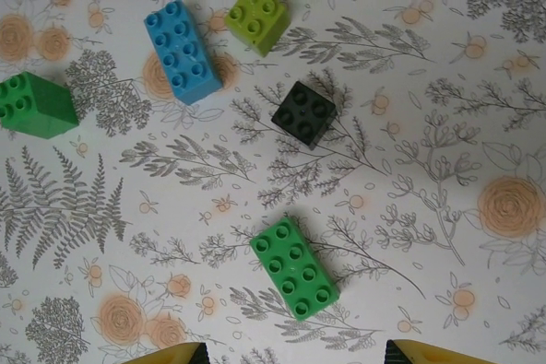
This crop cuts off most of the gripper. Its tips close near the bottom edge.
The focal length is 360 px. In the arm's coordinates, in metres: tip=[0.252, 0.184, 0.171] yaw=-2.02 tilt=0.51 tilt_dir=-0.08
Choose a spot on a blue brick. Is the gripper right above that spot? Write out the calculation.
Blue brick: at (172, 28)
Spot straight below the gripper: (340, 279)
Error right in the picture ≈ -0.109 m
Error up in the picture ≈ 0.176 m
Picture right, in the arm's axes = (cos(yaw), sin(yaw)) = (cos(-2.02), sin(-2.02)) = (-0.434, -0.901)
Picture up, in the arm's axes = (-sin(yaw), cos(yaw)) = (0.901, -0.434)
Move = error right · picture right + error up · picture up = -0.109 · (-0.434, -0.901) + 0.176 · (0.901, -0.434) = (0.206, 0.022) m
New position = tip + move = (0.252, 0.184) + (0.206, 0.022) = (0.458, 0.206) m
Distance to move = √(0.206² + 0.022²) = 0.207 m
Lined up (within 0.02 m)? 0.207 ≥ 0.02, so no
